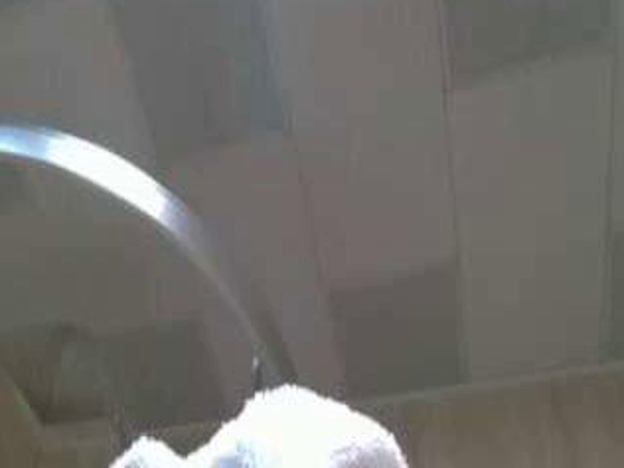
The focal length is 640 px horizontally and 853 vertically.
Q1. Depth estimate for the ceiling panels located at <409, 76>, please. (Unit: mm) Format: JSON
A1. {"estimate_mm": 1251}

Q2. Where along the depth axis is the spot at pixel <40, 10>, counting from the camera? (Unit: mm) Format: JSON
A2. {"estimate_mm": 1232}

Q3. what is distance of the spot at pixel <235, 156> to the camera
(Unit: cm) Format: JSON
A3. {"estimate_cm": 133.6}

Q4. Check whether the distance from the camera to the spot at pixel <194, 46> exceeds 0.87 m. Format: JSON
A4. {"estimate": true}

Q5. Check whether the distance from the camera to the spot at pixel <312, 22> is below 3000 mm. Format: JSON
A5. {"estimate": true}

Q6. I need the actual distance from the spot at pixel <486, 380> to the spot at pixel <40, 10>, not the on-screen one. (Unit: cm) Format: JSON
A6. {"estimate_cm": 114.4}

